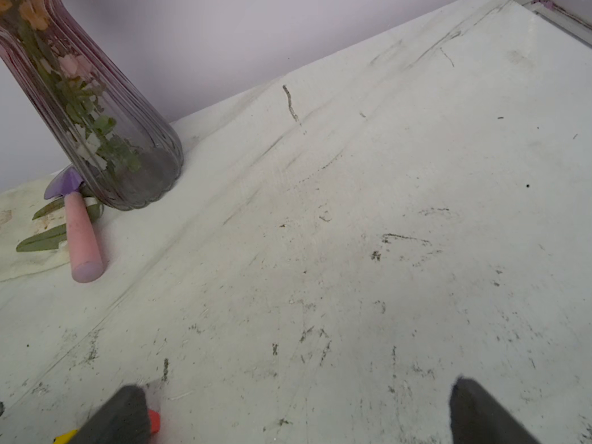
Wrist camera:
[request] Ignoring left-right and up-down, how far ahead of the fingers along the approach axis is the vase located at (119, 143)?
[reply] Around 27 centimetres to go.
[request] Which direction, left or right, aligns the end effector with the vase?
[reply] Should be left.
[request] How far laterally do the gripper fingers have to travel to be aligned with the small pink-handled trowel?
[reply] Probably 18 centimetres to the left.
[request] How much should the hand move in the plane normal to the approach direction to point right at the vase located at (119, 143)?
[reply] Move the gripper 16 centimetres to the left and 4 centimetres down.
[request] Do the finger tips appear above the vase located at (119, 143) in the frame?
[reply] No.
